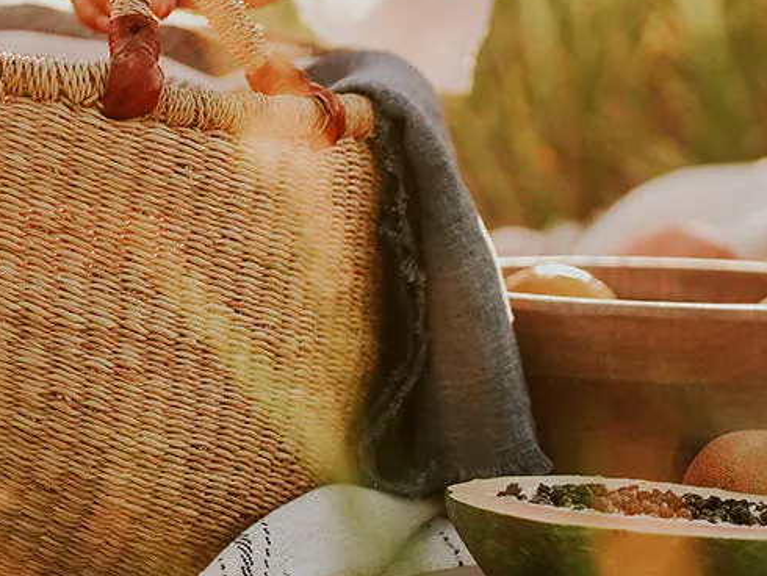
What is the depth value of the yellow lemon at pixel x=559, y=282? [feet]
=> About 4.9 ft.
